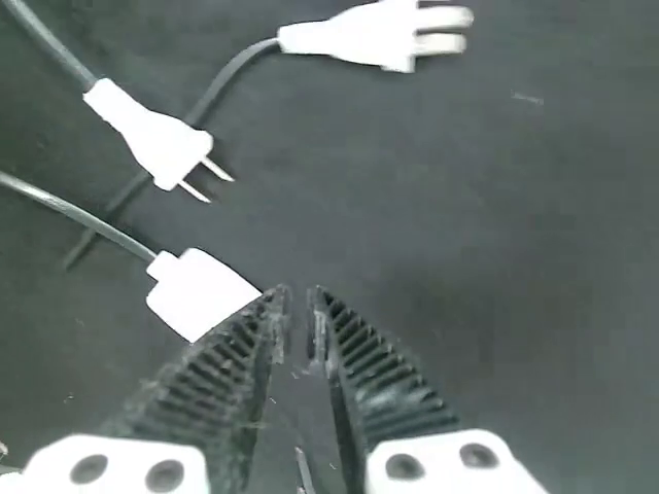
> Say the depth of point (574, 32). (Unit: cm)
About 16.6 centimetres.
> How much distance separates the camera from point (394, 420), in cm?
About 8.6 centimetres.
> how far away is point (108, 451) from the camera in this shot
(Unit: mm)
About 75 millimetres.
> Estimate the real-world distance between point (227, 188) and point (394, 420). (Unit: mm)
About 125 millimetres.
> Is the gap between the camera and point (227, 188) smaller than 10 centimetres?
Nope.
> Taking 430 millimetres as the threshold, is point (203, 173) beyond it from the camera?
Nope.
